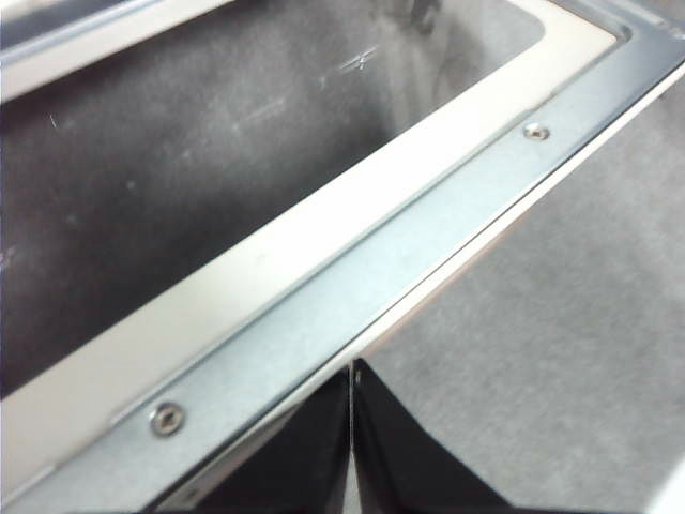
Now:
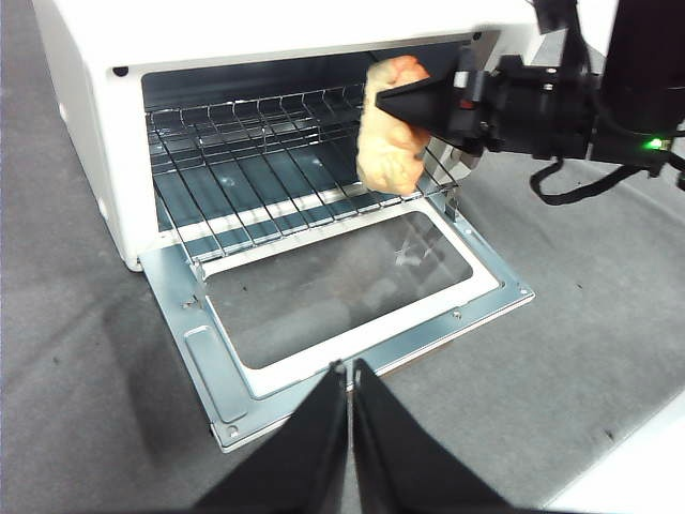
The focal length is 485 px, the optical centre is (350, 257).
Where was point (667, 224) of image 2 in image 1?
out of view
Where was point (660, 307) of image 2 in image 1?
out of view
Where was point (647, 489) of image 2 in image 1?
out of view
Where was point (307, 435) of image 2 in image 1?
on the gripper
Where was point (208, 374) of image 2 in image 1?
out of view
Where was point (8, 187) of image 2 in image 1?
out of view
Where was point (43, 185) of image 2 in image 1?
out of view
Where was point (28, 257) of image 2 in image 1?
out of view
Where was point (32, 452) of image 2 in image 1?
out of view
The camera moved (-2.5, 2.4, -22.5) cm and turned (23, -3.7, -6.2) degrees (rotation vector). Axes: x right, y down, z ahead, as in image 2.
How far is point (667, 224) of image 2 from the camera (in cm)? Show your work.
In image 1: out of view, so can't triangulate
Estimated depth ≈ 62.5 cm
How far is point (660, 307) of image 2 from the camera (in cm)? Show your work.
In image 1: out of view, so can't triangulate
Estimated depth ≈ 52.4 cm
